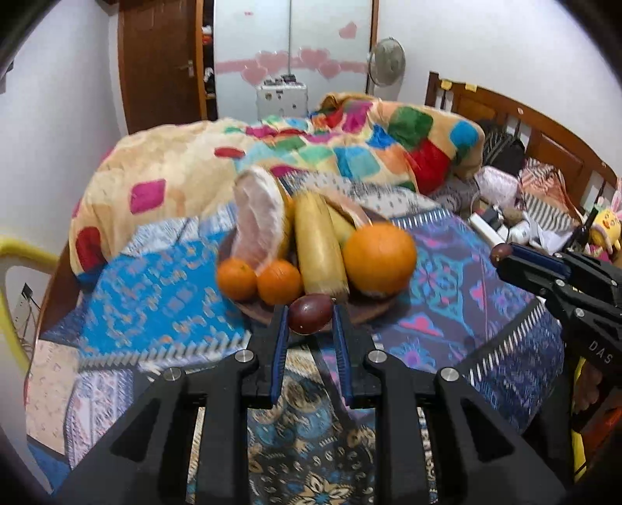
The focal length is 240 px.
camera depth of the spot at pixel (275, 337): 93mm.
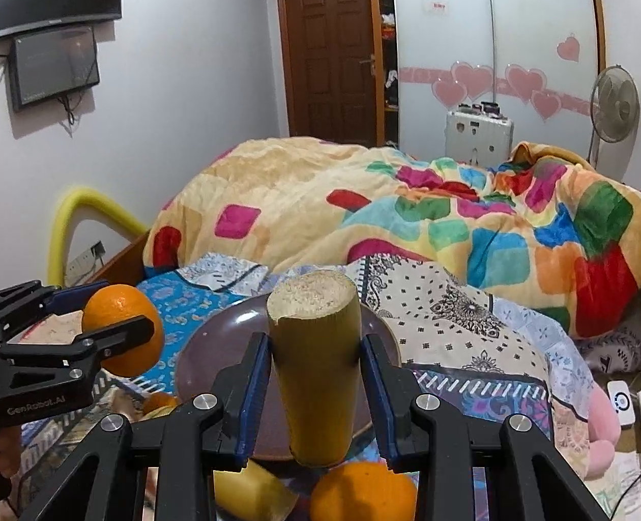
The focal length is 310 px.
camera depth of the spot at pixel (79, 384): 105mm.
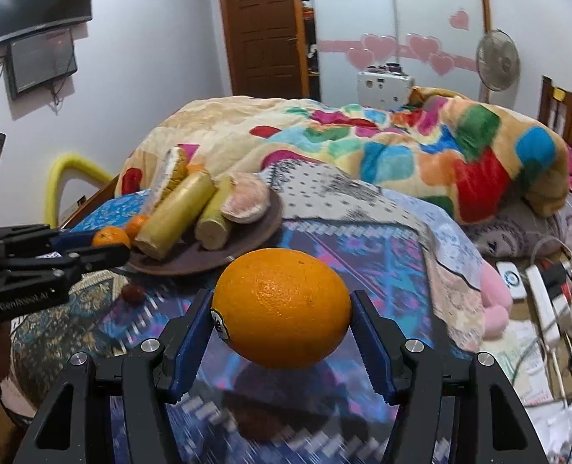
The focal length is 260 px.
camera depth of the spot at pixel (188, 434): 113mm.
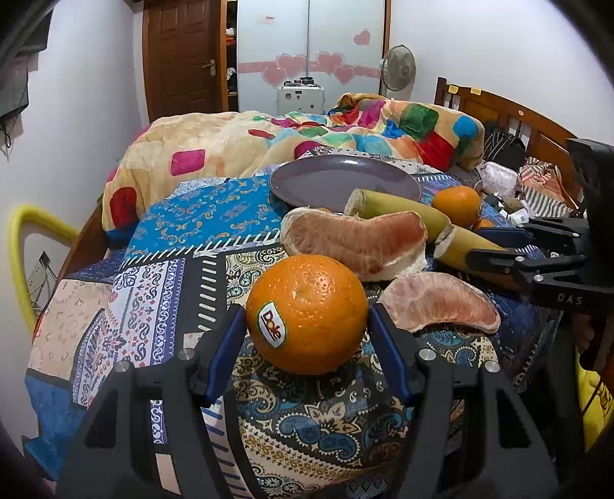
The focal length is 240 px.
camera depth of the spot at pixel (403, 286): 151mm.
